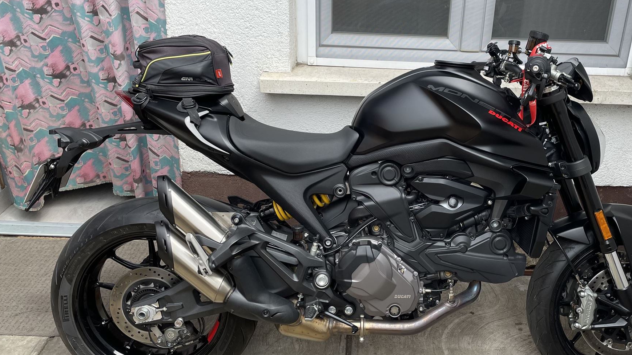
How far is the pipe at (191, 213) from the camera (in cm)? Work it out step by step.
Opposite edges: (157, 181), (223, 239)
True size ≈ 24.5 cm
Size in the image = √((223 − 157)² + (239 − 181)²) = 88 px
Focal length ≈ 600 px
Depth = focal length × true size ÷ size in the image = 600 × 24.5 ÷ 88 = 167.0 cm
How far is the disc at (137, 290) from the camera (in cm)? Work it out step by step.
Opposite edges: (150, 266), (150, 345)
True size ≈ 23.6 cm
Size in the image = 345 − 266 = 79 px
Depth = focal length × true size ÷ size in the image = 600 × 23.6 ÷ 79 = 179.2 cm
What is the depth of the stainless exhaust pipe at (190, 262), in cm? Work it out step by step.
Opposite edges: (155, 223), (231, 293)
True size ≈ 29.0 cm
Size in the image = √((231 − 155)² + (293 − 223)²) = 103 px
Depth = focal length × true size ÷ size in the image = 600 × 29.0 ÷ 103 = 168.9 cm
